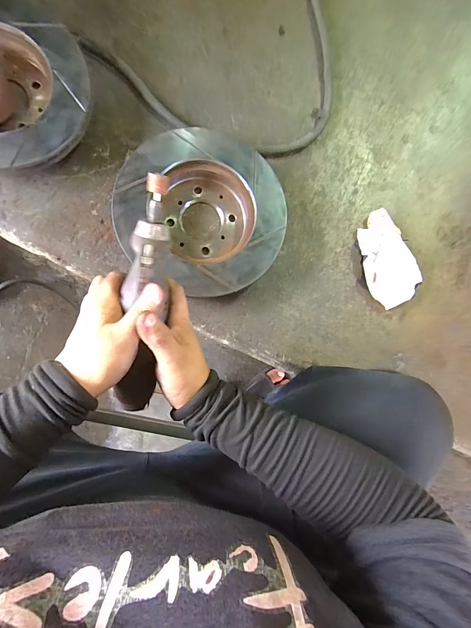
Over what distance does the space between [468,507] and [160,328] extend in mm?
965

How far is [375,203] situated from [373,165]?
70mm

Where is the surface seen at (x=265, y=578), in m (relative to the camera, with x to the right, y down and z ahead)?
(0.017, 0.150, 0.175)

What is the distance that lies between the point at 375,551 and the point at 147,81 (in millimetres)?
684

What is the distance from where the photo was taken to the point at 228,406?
286mm

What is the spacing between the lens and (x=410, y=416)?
33.1 centimetres

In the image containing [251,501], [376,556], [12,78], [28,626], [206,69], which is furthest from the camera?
[206,69]

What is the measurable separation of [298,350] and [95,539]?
1.321ft

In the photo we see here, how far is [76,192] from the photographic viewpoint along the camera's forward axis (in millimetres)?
487

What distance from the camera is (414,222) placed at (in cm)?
58.1

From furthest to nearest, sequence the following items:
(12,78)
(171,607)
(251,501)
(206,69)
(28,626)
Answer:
(206,69)
(12,78)
(251,501)
(171,607)
(28,626)

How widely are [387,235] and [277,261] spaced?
0.190 metres

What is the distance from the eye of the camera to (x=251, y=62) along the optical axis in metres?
0.564

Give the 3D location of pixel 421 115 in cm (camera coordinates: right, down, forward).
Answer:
(35.5, -37.7, 61.1)

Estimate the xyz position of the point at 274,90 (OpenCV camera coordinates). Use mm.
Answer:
(68, -394, 565)

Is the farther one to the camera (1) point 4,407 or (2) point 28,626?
(1) point 4,407

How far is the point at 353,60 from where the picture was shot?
60.5cm

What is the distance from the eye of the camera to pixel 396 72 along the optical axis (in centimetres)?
61.5

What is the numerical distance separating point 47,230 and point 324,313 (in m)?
0.457

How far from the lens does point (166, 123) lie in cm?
53.8

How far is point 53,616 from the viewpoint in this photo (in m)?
0.141

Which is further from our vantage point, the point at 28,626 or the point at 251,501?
the point at 251,501

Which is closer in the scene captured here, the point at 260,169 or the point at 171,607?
the point at 171,607
